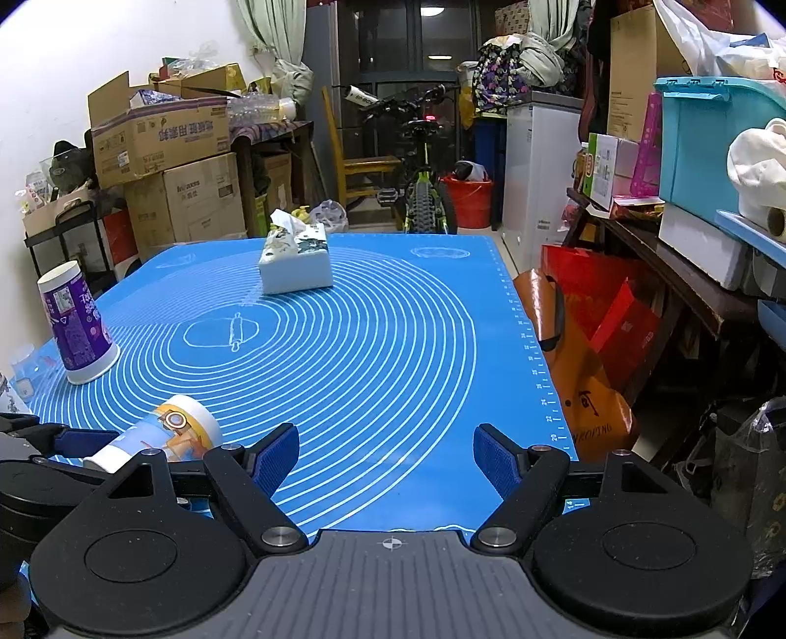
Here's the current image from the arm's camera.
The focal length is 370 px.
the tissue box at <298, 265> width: 3.4 in.
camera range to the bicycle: 33.8 in.
